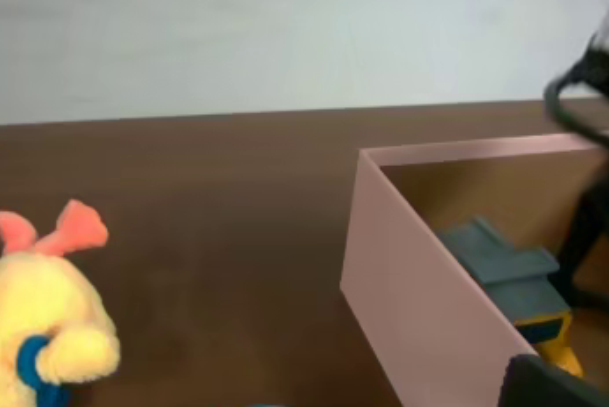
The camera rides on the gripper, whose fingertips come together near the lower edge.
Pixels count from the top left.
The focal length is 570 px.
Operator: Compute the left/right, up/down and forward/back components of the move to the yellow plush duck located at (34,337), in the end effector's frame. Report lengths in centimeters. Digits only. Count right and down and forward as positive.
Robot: -9.4, 10.9, 13.8
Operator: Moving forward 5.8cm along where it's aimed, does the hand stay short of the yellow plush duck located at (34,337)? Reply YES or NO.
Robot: YES
